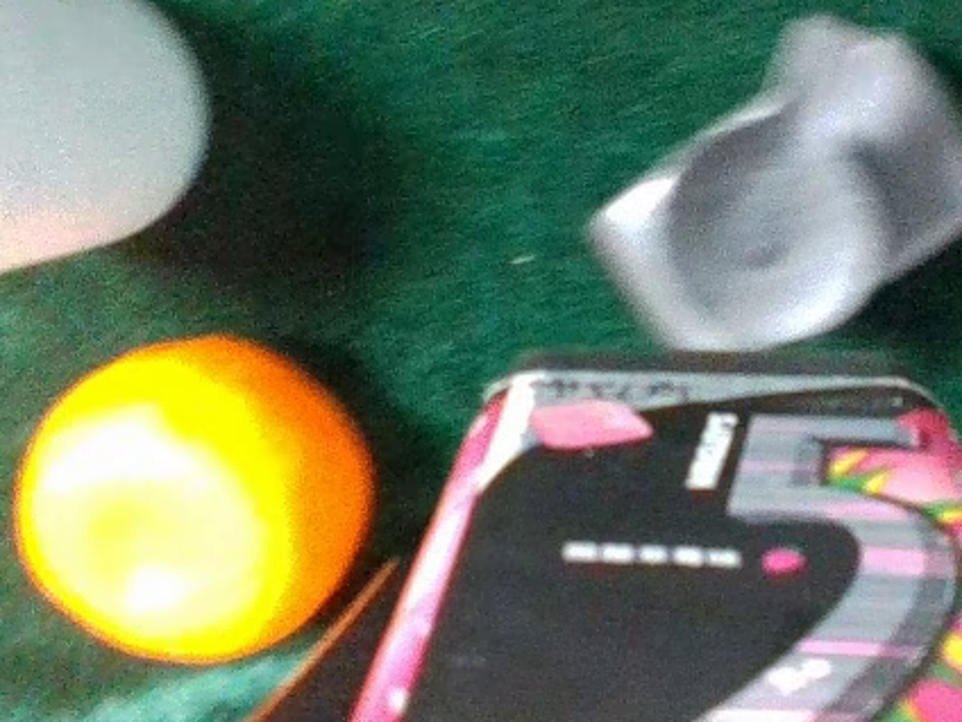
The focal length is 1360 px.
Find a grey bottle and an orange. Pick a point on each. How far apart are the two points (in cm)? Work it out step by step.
Grey bottle: at (802, 187), depth ≈ 23.1 cm
Orange: at (189, 489), depth ≈ 30.2 cm
Gap across the image ≈ 14.0 cm
Depth gap = 30.2 - 23.1 = 7.1 cm
Straight-line distance = √(gap across the image² + depth gap²) = √(14.0² + 7.1²) = 15.7 cm
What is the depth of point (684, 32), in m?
0.32
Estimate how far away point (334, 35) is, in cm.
33.8
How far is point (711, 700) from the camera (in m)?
0.08
